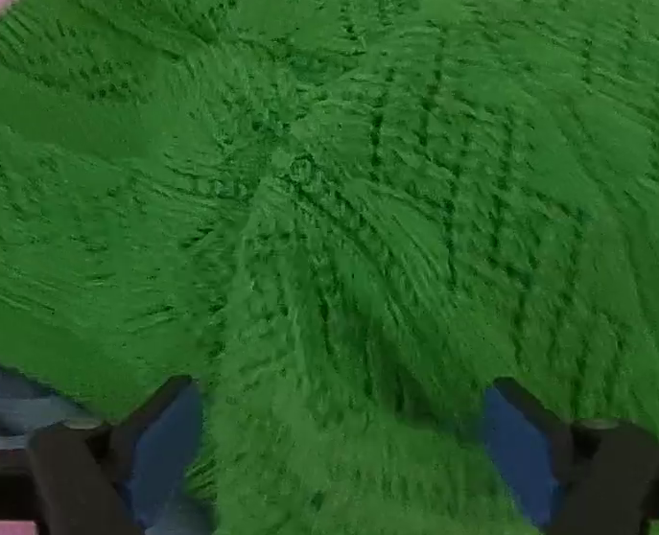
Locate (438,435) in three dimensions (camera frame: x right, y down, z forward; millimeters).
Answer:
(26, 41, 169)

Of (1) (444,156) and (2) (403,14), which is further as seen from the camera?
(2) (403,14)

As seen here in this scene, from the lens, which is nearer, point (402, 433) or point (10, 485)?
point (10, 485)

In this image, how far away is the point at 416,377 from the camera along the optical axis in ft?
0.57

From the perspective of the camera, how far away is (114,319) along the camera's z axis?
0.24 metres

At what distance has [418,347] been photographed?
17.5 cm

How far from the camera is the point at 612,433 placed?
0.318 ft

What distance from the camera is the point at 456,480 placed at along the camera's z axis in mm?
168

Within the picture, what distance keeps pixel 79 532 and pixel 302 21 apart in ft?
0.67

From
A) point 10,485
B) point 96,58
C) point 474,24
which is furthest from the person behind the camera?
point 96,58

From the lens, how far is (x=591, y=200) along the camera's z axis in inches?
7.00

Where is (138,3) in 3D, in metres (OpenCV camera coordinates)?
(-0.083, -0.113, 0.287)

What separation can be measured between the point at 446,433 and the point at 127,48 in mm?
203

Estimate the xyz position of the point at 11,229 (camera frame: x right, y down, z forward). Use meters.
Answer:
(-0.125, -0.013, 0.260)

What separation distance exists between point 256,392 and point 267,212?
48mm

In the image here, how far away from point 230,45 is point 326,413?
0.469 ft

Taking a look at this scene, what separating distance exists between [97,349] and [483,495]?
14.6 centimetres

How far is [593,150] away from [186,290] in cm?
13.1

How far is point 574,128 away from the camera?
0.597 feet

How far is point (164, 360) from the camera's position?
0.23 m

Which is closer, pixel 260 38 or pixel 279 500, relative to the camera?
pixel 279 500

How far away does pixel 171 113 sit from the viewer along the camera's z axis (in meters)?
0.25

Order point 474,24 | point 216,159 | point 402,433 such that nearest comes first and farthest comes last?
point 402,433 < point 474,24 < point 216,159
